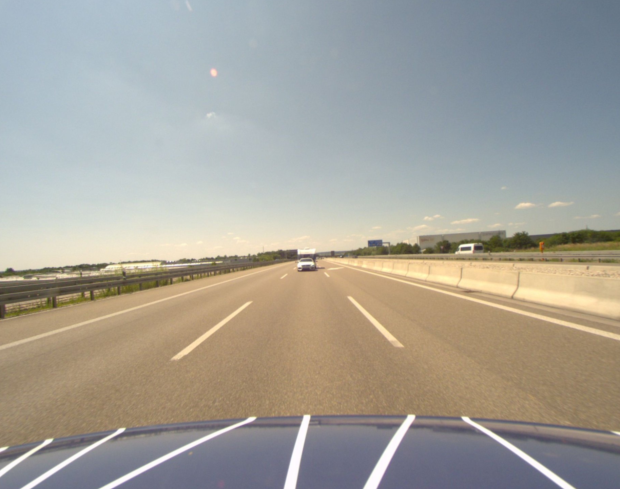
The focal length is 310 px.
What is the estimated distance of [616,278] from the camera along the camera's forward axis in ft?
27.0

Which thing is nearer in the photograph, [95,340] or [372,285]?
[95,340]

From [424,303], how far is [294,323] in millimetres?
4729

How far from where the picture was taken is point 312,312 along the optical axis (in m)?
8.93

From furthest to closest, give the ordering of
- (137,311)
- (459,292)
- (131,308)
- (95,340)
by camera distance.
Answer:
(459,292) > (131,308) > (137,311) > (95,340)

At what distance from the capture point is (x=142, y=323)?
27.5 ft

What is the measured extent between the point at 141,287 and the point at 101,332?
11.1m

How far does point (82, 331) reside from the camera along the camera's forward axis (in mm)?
7424

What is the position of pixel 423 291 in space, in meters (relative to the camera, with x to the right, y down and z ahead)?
(4.72, 1.96, 12.75)

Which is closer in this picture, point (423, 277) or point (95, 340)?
point (95, 340)

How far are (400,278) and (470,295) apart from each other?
8.48 meters

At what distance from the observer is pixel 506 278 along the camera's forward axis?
9.98 meters

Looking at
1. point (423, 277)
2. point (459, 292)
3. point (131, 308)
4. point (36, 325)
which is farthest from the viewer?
point (423, 277)

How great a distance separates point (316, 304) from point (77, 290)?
9821 mm

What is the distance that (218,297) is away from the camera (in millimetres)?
13229

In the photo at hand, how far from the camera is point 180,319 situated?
858 cm

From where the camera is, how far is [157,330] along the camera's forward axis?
7.34m

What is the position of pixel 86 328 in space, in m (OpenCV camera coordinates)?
(-5.72, 2.18, 7.76)

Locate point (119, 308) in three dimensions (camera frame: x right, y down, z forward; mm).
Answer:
(-6979, 2347, 11137)

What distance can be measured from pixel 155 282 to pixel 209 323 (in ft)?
45.3

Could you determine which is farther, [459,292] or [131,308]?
[459,292]

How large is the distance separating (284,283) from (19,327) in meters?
12.2

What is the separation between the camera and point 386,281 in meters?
17.9
